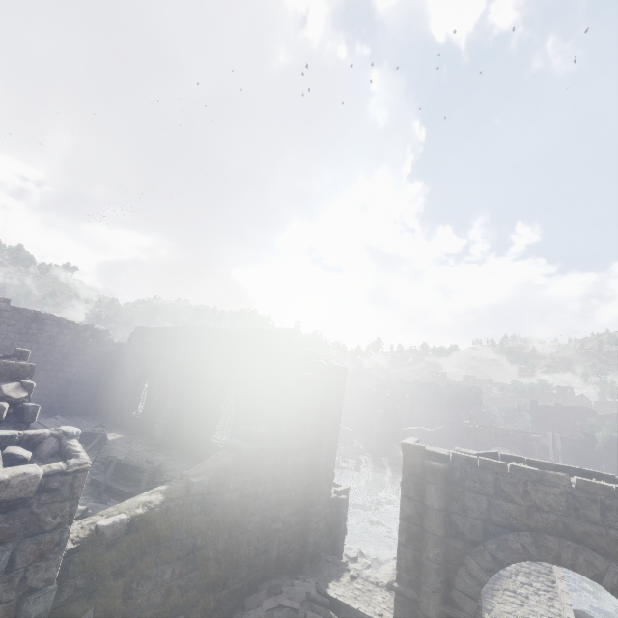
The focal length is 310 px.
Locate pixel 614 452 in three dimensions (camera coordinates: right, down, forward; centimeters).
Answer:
(3381, 1587, 3419)

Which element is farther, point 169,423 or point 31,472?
point 169,423

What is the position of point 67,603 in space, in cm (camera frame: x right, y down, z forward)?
(-434, 529, 554)

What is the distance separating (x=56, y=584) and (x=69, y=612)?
0.90 metres

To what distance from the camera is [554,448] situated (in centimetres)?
4694

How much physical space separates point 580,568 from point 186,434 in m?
16.4

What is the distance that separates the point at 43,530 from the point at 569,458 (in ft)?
187

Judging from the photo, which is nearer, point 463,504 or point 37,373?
point 463,504

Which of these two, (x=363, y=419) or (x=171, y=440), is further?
(x=363, y=419)

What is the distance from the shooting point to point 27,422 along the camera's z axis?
652 centimetres

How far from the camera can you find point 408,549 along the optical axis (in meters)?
8.84

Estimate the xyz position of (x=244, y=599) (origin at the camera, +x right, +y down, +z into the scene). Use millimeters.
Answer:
(-1854, 8378, 8922)

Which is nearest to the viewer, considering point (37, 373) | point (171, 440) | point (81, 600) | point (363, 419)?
point (81, 600)

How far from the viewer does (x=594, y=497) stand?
7391mm

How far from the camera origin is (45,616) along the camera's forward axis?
5066mm

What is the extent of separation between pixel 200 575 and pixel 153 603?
1196 millimetres

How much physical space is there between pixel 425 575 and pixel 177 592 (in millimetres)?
6338

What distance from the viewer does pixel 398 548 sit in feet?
29.4

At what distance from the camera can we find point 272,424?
34.1 feet

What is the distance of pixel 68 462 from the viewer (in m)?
5.46

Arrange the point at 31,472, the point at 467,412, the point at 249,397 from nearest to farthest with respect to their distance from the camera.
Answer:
the point at 31,472 → the point at 249,397 → the point at 467,412

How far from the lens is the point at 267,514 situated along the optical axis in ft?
33.2

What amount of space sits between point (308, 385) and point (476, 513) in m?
6.39
